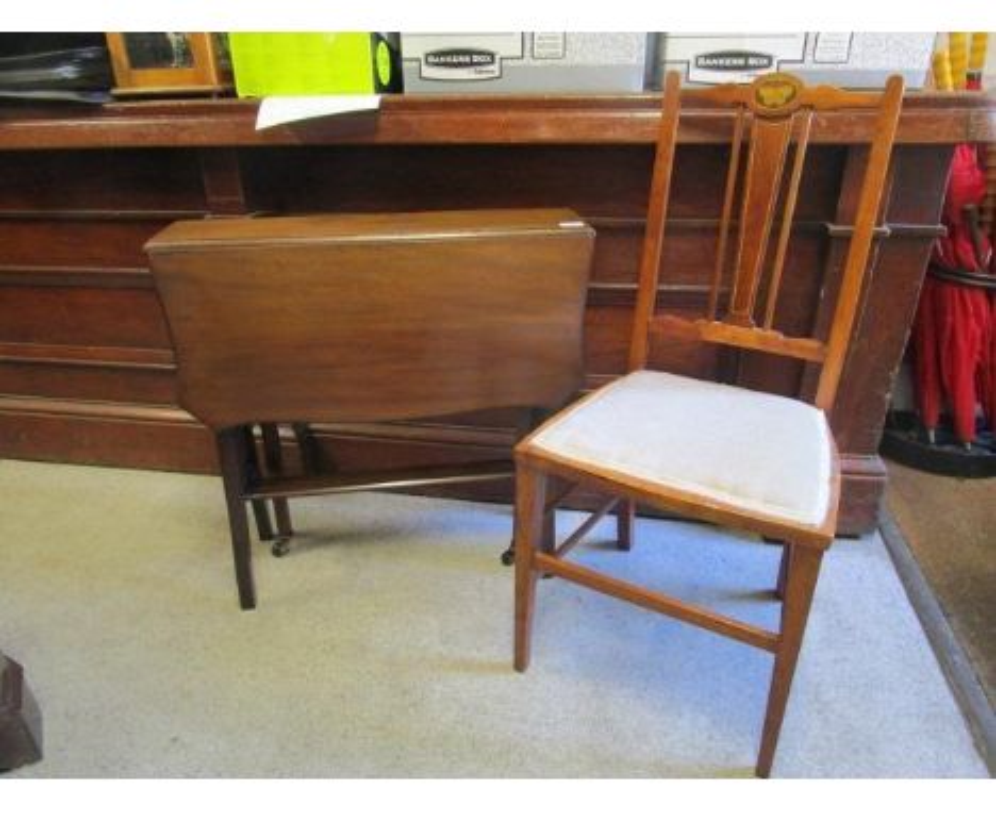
Q: In this picture, how far from the camera is the chair back splat at (762, 218)?
A: about 47.9 inches
Q: Before I go further, how long is the cardboard storage box at (797, 56)?
A: about 16.3 inches
Q: how far away is the chair front leg at (788, 643) from the camera in this shot
A: about 40.8 inches
